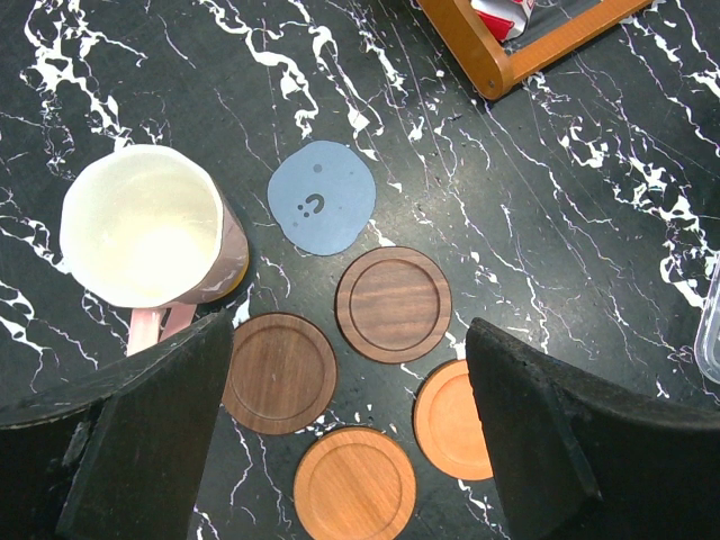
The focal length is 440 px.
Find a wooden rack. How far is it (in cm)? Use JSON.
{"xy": [495, 62], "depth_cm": 32.1}
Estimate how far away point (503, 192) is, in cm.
35.5
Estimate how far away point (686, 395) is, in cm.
35.0
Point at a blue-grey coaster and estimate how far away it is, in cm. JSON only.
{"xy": [323, 197], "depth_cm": 34.3}
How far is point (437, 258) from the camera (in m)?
0.35
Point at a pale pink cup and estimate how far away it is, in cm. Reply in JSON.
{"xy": [152, 231], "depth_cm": 25.7}
